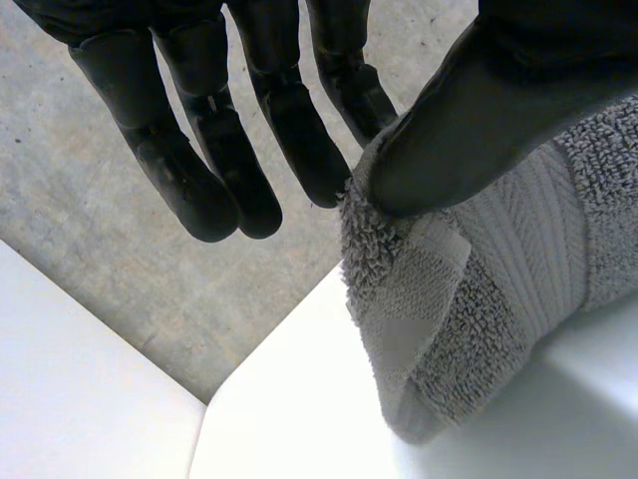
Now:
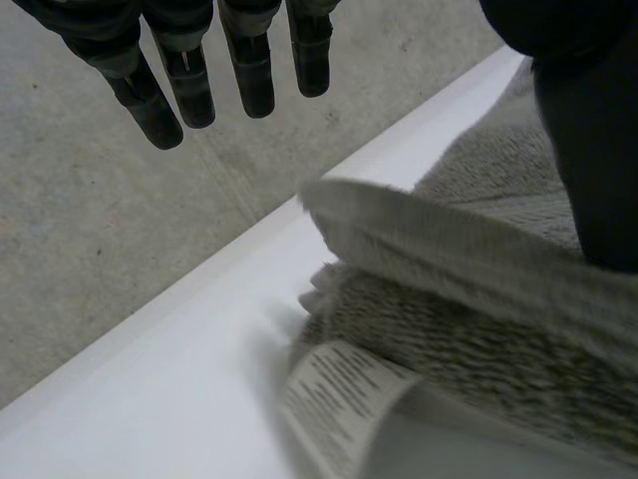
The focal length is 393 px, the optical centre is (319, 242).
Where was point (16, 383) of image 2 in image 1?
[268, 321]
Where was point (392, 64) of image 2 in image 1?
out of view
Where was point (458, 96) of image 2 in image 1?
out of view
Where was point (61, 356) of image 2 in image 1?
[296, 297]
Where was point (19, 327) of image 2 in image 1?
[263, 275]
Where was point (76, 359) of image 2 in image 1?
[311, 297]
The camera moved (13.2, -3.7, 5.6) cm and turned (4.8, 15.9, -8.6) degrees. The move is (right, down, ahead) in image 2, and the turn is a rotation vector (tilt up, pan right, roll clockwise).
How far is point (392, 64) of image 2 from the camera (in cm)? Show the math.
In image 1: out of view, so can't triangulate
Depth by eye ≈ 70.8 cm
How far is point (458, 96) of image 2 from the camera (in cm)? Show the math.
In image 1: out of view, so can't triangulate
Depth by eye ≈ 67.3 cm
